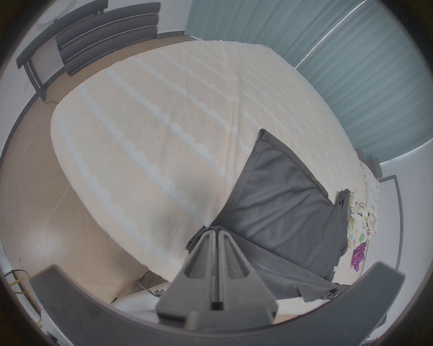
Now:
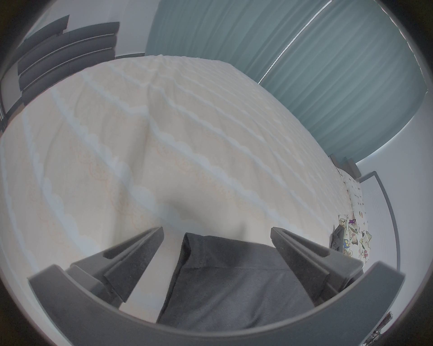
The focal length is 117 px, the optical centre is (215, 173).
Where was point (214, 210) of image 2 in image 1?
[270, 126]
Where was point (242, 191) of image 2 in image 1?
[281, 125]
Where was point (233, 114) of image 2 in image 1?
[276, 90]
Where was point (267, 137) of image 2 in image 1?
[296, 108]
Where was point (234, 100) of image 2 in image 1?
[277, 82]
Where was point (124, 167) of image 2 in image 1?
[236, 100]
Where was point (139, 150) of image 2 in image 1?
[239, 96]
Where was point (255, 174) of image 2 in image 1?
[287, 122]
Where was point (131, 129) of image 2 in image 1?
[233, 87]
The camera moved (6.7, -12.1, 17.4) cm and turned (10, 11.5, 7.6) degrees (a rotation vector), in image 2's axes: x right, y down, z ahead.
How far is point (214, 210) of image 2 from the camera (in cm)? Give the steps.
In image 1: (270, 126)
Lens distortion: too large to triangulate
Estimated depth ≈ 12.7 cm
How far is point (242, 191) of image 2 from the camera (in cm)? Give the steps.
In image 1: (281, 125)
Lens distortion: too large to triangulate
Estimated depth ≈ 15.8 cm
